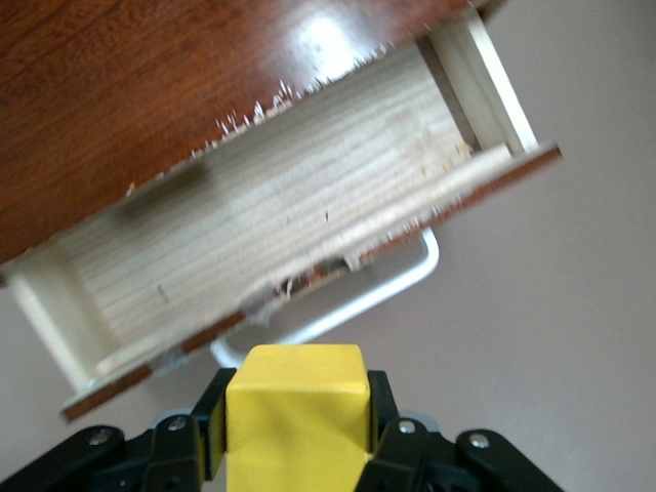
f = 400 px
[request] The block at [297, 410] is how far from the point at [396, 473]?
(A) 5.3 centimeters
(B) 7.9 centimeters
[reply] (A)
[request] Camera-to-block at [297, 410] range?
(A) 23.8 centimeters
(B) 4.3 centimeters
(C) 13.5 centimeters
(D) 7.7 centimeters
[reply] (C)
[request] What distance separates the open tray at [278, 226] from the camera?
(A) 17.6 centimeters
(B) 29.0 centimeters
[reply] (B)
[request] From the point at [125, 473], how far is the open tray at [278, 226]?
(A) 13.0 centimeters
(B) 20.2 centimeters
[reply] (B)
